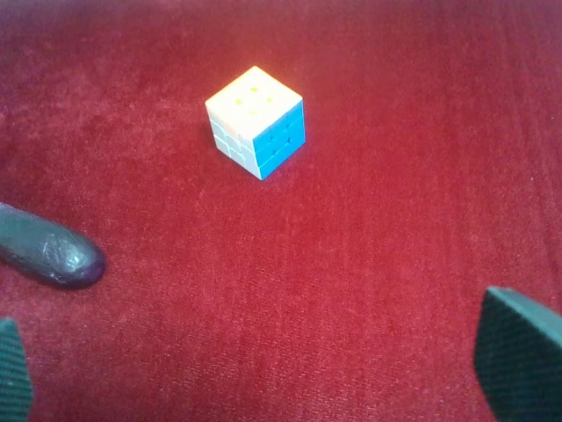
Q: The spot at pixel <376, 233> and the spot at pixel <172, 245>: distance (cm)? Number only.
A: 15.8
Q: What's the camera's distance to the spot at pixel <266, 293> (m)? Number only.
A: 0.392
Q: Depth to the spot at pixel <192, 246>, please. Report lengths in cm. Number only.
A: 41.8
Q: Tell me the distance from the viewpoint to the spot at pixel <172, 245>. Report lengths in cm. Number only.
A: 42.0
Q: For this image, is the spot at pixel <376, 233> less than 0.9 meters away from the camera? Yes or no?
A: yes
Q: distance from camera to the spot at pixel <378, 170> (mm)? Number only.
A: 444
